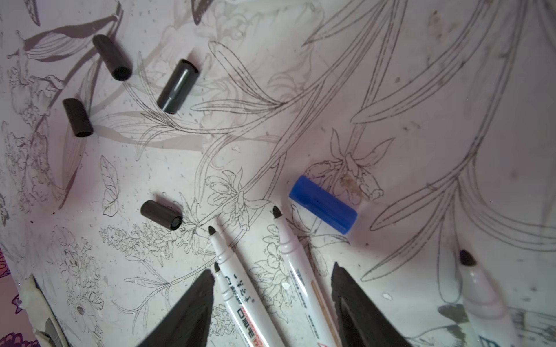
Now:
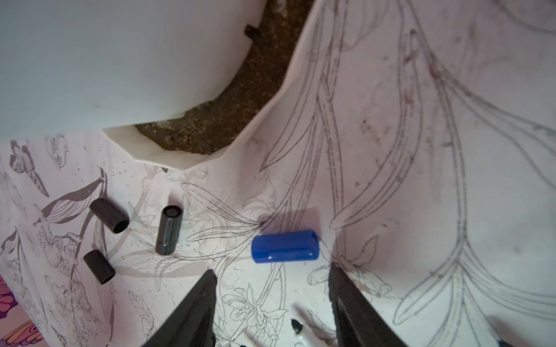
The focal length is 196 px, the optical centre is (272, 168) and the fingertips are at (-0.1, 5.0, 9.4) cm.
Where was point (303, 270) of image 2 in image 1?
[304, 161]
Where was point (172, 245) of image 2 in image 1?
[175, 106]
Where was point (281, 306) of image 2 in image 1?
[265, 196]
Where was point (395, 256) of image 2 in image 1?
[401, 162]
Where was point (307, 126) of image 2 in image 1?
[375, 4]
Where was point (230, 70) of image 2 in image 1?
out of view
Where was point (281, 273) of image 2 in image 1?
[280, 162]
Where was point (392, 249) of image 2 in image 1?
[402, 154]
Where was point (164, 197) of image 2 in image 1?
[183, 53]
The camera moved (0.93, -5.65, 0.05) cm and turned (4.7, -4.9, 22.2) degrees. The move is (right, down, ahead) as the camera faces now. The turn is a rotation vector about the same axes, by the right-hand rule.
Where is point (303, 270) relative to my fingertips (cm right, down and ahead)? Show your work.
Same point in image 1: (304, 161)
Lens distortion: small
With the camera's turn undone = (304, 161) rotated by (-4.7, 4.9, -22.2) degrees = (319, 162)
Shift in y = 162 - 270 = -108 px
Pixels from centre = 162 - 168 = -6 px
Depth = (focal length × move down - pixels from centre × move ahead) / shift = (196 × (-5.65) - (-6) × 0.05) / (-108) = (-1107.4 - (-0.3)) / (-108) = -1107.1 / (-108) = 10.3 cm
Right of the camera ≈ 1.6 cm
Down from the camera ≈ 5.0 cm
From the fingertips = (right, down, depth) - fingertips = (1.6, 5.0, 10.3) - (-0.1, 5.0, 9.4) = (1.7, 0.0, 0.9) cm
Between the fingers? maybe
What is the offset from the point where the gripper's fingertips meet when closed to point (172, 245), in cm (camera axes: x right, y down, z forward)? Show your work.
Same point in image 1: (175, 106)
Lens distortion: small, but non-square pixels can throw off triangulation
Depth by eye ≈ 14.2 cm
Right of the camera ≈ -7.3 cm
Down from the camera ≈ 5.2 cm
From the fingertips = (right, down, depth) - fingertips = (-7.3, 5.2, 14.2) - (-0.1, 5.0, 9.4) = (-7.2, 0.2, 4.8) cm
Between the fingers? no
